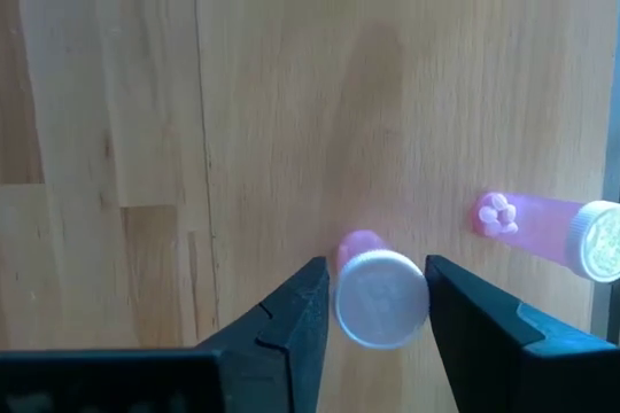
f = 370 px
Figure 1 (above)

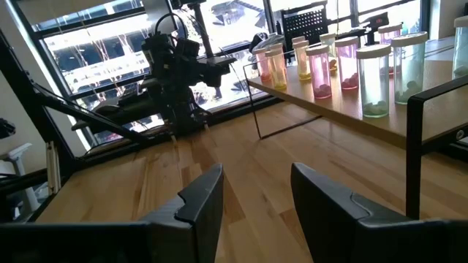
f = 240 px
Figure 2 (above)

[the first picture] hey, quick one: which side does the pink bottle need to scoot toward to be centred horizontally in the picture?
left

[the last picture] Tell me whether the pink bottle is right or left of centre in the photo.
right

